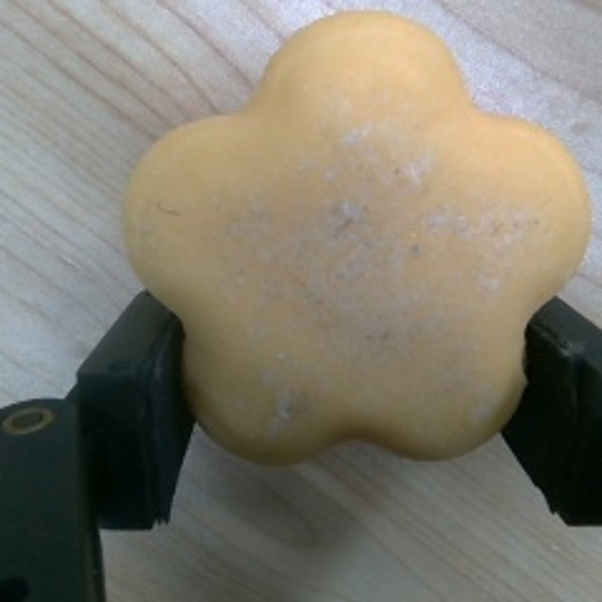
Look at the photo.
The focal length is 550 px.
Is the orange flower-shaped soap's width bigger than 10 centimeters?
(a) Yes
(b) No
(b)
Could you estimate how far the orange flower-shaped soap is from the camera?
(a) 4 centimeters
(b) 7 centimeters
(b)
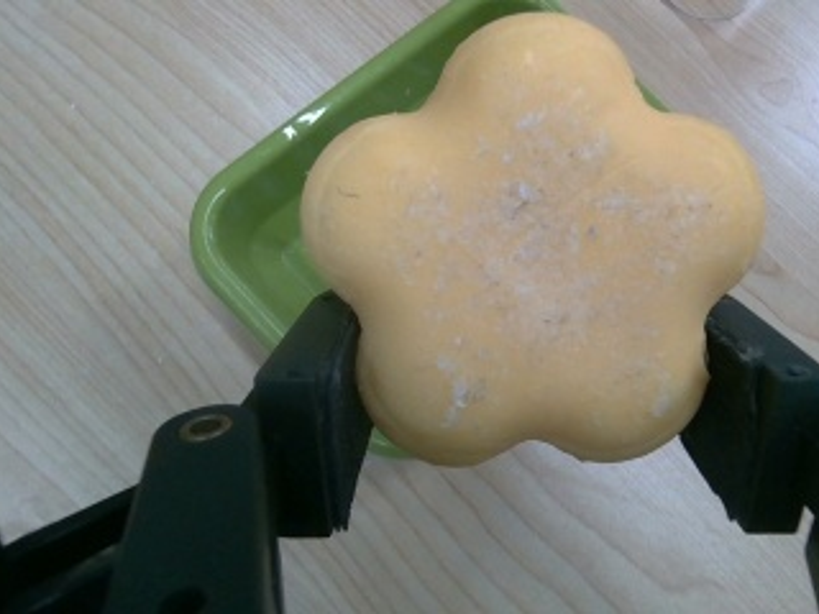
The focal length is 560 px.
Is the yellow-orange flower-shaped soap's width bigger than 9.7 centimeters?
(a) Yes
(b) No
(b)
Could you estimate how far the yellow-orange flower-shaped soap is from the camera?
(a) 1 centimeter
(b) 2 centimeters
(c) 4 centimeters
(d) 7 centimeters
(d)
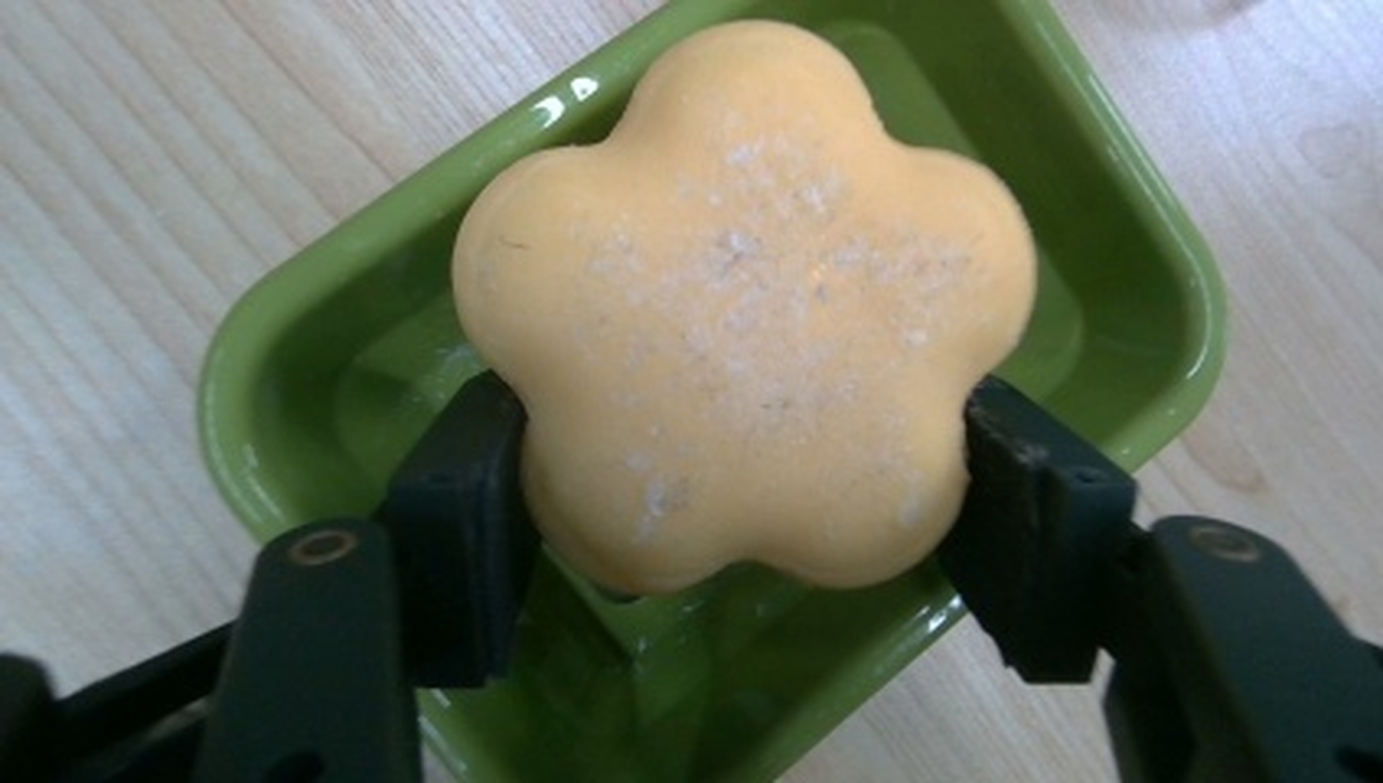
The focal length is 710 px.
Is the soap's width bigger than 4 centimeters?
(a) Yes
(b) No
(a)
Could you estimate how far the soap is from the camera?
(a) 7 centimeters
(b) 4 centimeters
(a)
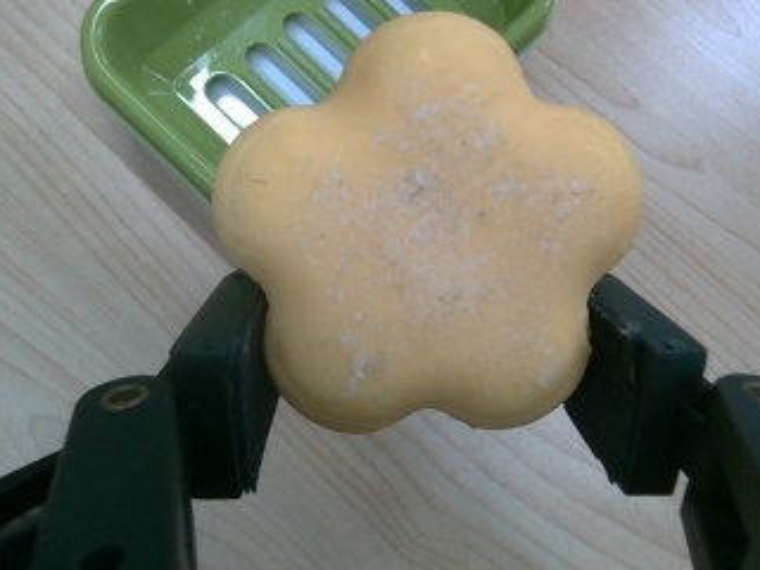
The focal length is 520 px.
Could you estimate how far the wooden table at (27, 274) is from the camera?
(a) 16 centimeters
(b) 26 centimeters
(a)
